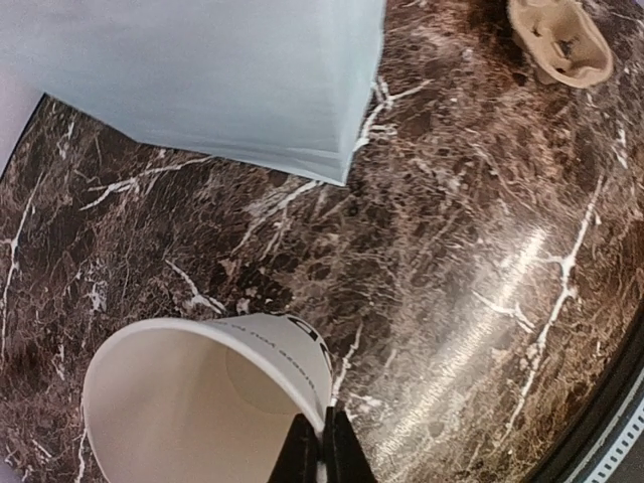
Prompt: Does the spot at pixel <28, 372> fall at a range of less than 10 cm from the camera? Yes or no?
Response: no

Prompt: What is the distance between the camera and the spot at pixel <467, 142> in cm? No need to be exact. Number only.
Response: 27

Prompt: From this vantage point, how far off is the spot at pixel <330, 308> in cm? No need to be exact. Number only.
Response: 27

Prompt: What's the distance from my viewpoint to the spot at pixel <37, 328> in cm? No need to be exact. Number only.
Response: 31

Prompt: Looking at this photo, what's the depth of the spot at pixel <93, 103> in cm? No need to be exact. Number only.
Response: 17

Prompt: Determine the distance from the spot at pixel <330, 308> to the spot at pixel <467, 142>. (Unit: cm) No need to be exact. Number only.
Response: 18

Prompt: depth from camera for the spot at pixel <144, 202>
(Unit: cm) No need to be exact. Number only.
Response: 30

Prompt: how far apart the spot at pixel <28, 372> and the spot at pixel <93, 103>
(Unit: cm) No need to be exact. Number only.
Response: 36

